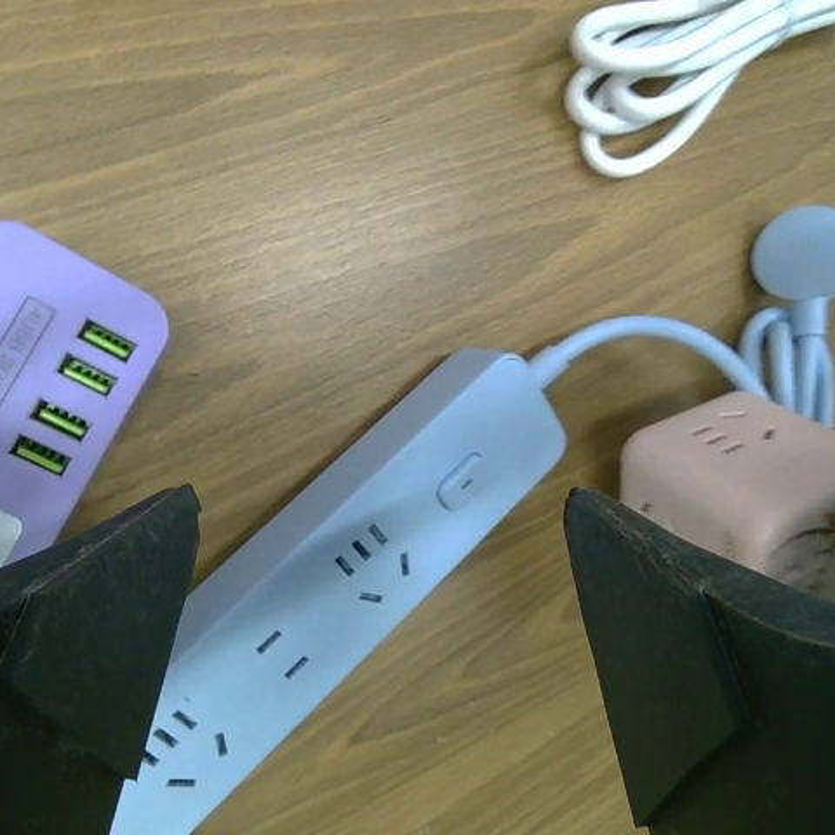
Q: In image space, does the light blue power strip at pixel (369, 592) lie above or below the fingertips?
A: Below
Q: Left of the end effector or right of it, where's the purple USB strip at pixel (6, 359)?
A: Left
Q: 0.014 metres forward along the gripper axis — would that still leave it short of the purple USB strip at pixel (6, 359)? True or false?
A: True
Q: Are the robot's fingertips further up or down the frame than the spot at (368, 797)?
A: Up
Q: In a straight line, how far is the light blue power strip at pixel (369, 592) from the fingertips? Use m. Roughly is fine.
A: 0.06 metres
